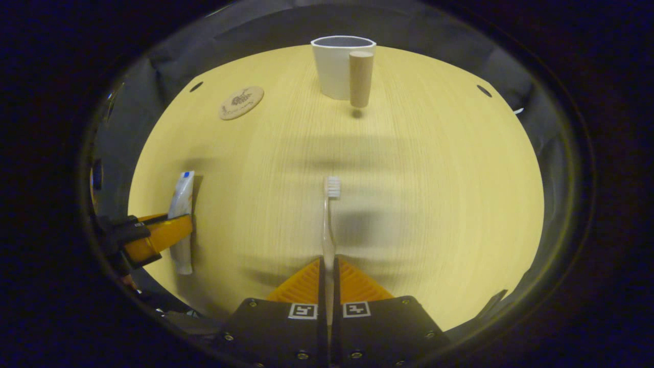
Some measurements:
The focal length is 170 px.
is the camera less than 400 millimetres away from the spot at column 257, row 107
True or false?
True
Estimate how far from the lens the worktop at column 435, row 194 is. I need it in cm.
The depth is 16.4 centimetres.
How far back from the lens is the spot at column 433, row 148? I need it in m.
It's roughly 0.178 metres from the lens.
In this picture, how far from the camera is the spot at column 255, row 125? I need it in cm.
That's 21.1 centimetres.
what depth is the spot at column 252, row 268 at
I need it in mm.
The spot at column 252, row 268 sits about 162 millimetres away.
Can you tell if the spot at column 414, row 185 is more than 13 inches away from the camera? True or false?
False
